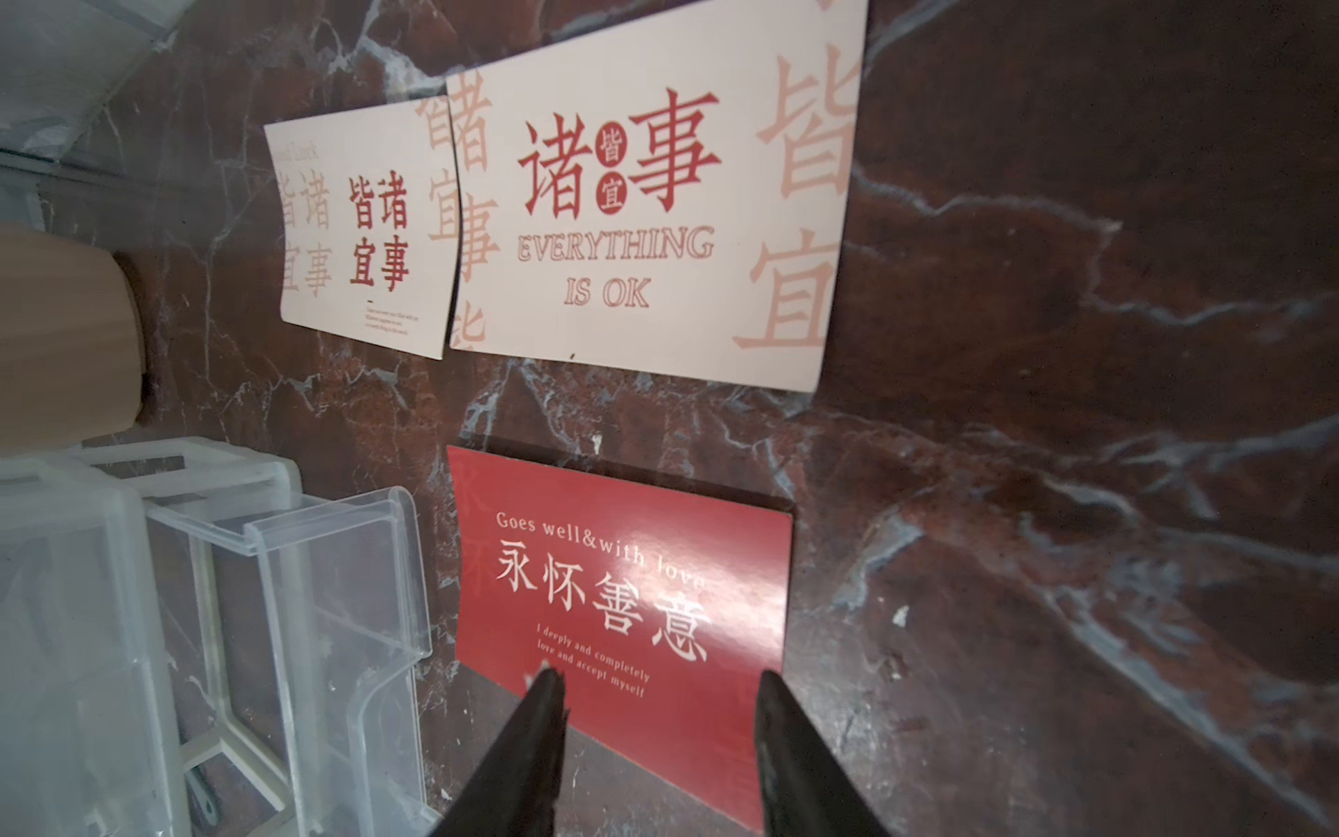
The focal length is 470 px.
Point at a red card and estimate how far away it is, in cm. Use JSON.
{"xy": [621, 579], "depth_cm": 16.7}
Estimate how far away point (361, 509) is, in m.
0.207
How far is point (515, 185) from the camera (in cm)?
17.1
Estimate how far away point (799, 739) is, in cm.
7.4
